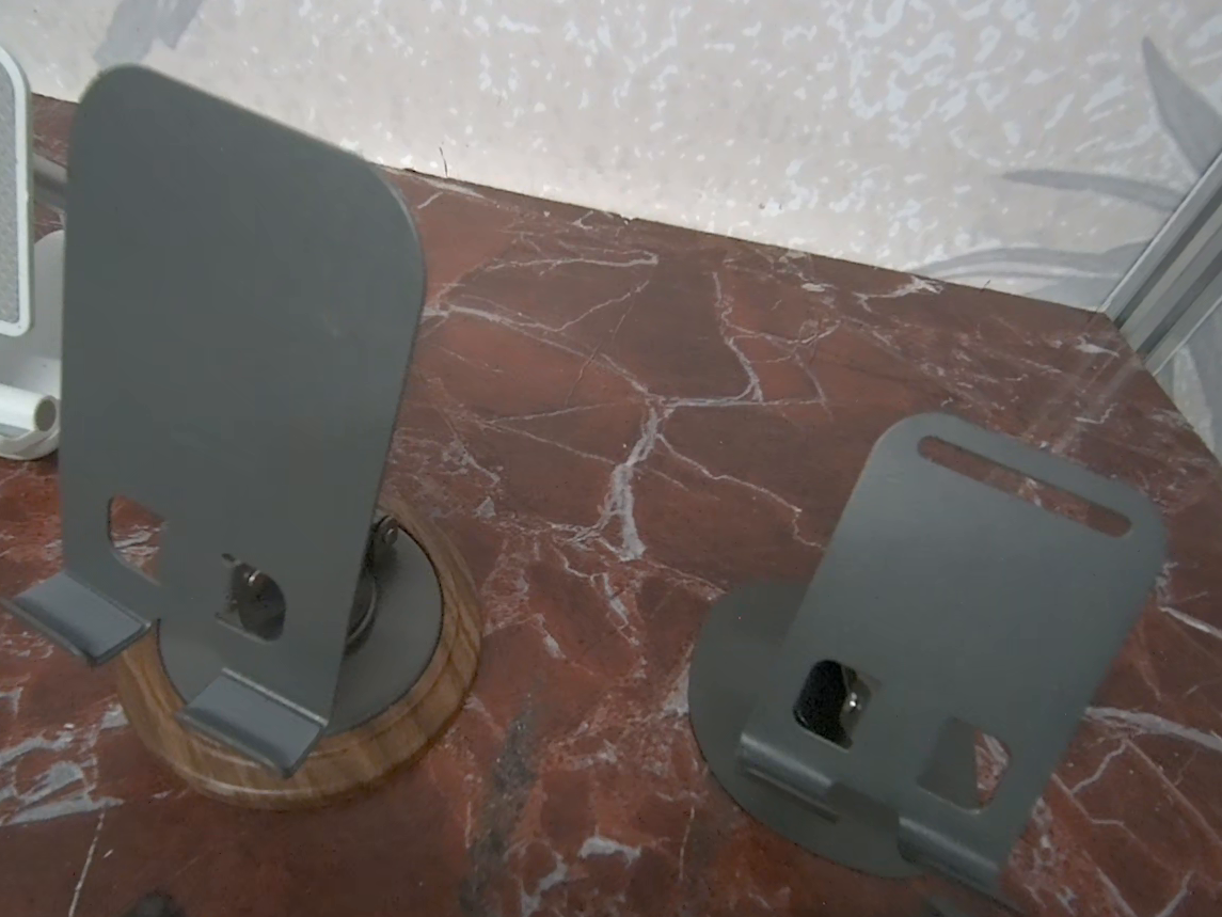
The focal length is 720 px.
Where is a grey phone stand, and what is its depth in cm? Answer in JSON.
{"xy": [942, 650], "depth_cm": 15.3}
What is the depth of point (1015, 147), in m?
0.39
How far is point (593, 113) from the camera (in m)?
0.40
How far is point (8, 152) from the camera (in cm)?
18.7
